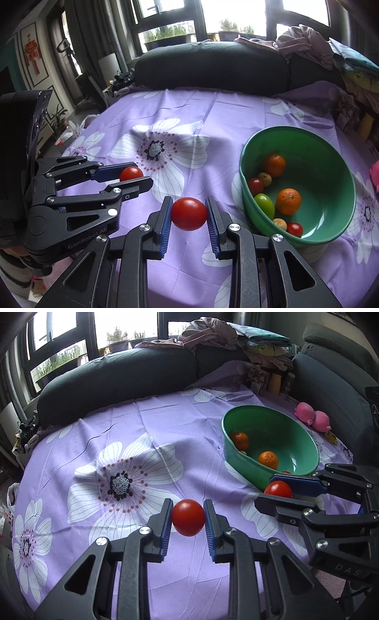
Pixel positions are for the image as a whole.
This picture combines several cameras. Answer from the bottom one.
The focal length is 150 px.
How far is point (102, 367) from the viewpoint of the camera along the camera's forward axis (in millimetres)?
386

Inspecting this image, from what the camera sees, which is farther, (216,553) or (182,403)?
(182,403)

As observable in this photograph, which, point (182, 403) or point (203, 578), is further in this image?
point (182, 403)

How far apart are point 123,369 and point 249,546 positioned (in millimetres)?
620

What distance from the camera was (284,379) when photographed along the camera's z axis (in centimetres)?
54.0

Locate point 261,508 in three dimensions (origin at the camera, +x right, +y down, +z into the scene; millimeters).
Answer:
(58, 33, 105)

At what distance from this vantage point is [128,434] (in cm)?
32.6

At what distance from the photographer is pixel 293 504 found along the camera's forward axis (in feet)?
0.269

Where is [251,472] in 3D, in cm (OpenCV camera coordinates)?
(8.8, 0.8, 19.7)

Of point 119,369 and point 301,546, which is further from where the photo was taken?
point 119,369

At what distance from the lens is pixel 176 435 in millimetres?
294

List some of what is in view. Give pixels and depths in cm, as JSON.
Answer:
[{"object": "red tomato", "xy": [188, 517], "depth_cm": 9.9}]

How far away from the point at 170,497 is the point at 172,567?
0.111 m

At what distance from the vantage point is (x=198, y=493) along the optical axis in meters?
0.236

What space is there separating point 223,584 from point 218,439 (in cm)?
27.9

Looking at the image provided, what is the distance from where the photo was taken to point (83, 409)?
429mm

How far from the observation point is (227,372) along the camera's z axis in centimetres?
52.1

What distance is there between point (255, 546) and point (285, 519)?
0.034 metres
